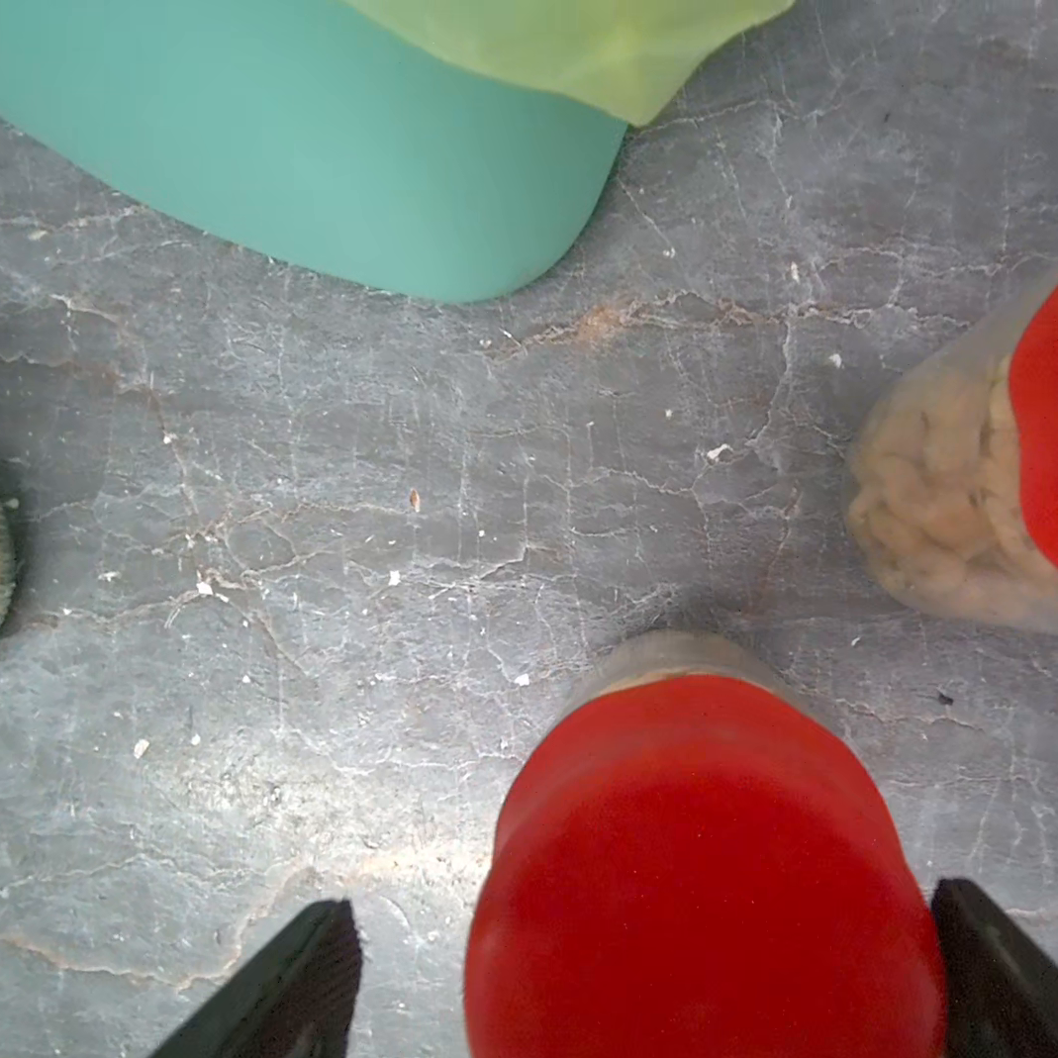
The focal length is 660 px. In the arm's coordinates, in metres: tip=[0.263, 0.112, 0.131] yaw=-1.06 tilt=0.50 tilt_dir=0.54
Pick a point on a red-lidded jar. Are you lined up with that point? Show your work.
Red-lidded jar: pixel (705, 983)
Where the gripper would land: (631, 954)
Gap right in the picture ≈ 0.009 m
Gap up in the picture ≈ 0.005 m (measured in the arm's xy plane; from this camera angle, the point appears below the landing spot)
Picture right, in the arm's axes = (cos(yaw), sin(yaw)) = (cos(-1.06), sin(-1.06)) = (0.489, -0.872)
Picture up, in the arm's axes = (-sin(yaw), cos(yaw)) = (0.872, 0.489)
Move = gap right * picture right + gap up * picture up = 0.009 * (0.489, -0.872) + 0.005 * (0.872, 0.489) = (0.009, -0.005) m
New position = tip + move = (0.263, 0.112) + (0.009, -0.005) = (0.272, 0.107) m
Distance to move = sqrt(0.009^2 + (-0.005)^2) = 0.010 m
Lined up (within 0.02 m)? 0.010 < 0.02, so yes
